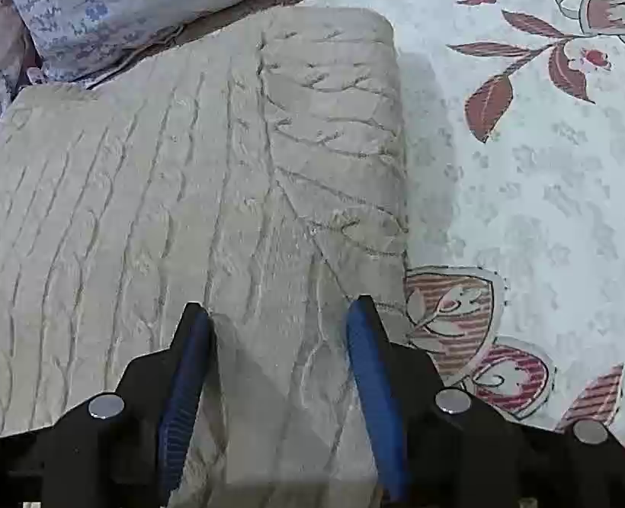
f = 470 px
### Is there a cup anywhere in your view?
No, there isn't one.

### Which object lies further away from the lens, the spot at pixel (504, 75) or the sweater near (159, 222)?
spot at pixel (504, 75)

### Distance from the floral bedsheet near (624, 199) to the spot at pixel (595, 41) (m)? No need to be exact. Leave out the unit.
0.09

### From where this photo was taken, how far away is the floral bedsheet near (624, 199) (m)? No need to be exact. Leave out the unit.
0.14

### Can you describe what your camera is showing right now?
Two black gripper fingers with blue pads are over a folded beige cable-knit item lying on a white sheet with a red leaf and floral pattern, with a bluish floral fabric at the top left.

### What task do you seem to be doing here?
Probably folding or handling a knitted cloth

